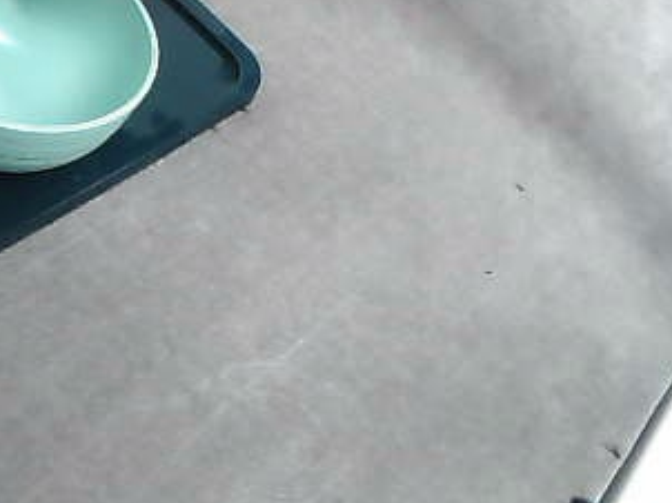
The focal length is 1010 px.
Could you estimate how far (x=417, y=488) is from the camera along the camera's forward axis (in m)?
0.429

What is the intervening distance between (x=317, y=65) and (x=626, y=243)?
0.204m

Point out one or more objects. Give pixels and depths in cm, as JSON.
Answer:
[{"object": "bowl", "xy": [3, 32], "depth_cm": 46.6}]

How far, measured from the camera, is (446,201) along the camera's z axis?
546 mm

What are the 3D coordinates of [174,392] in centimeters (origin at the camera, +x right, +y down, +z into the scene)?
(-6.6, 5.8, 40.6)

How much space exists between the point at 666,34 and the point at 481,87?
20.9 cm

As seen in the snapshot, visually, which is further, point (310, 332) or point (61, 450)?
point (310, 332)

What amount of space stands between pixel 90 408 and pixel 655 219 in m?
0.375

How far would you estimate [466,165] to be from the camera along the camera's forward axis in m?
0.572

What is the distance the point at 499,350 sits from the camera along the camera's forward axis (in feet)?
1.632

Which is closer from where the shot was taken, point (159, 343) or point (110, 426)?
point (110, 426)

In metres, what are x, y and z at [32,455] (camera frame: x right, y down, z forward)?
(-0.112, 0.075, 0.365)

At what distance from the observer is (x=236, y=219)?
47.6cm

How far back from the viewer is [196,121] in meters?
0.497

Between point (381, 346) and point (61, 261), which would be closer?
point (61, 261)

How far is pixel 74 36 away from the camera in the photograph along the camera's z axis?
46.5cm

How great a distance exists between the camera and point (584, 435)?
0.488 metres

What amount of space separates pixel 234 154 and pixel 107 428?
0.170 meters
